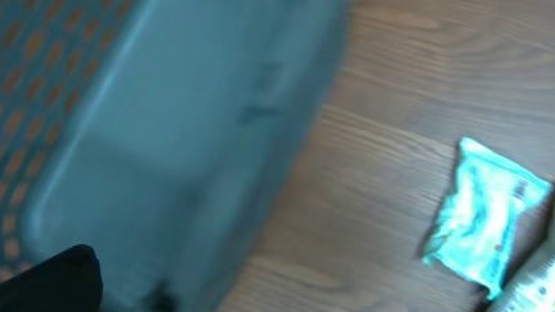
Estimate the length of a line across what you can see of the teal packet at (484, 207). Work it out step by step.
True span ≈ 11.6 cm
Endpoints: (453, 270), (508, 160)
Span in pixels = √((508 − 453)² + (270 − 160)²) = 123 px
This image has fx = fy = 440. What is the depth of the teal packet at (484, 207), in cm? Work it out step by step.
Depth = focal length × true span ÷ span in pixels = 440 × 11.6 ÷ 123 = 41.5 cm
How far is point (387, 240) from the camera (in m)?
0.43
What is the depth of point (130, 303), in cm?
43.2
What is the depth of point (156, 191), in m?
0.45
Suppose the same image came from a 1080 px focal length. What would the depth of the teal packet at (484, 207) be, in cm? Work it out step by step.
Depth = focal length × true span ÷ span in pixels = 1080 × 11.6 ÷ 123 = 101.9 cm
